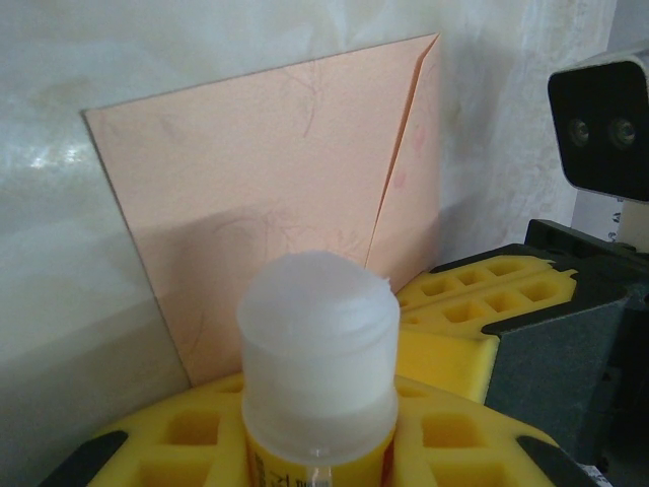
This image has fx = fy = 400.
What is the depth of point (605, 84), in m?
0.115
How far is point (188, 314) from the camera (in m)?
0.077
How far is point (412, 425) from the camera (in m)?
0.068
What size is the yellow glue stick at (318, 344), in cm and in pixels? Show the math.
True span: about 2.9 cm
Endpoints: (318, 252), (318, 465)
Apparent span = 465 - 252 = 213 px
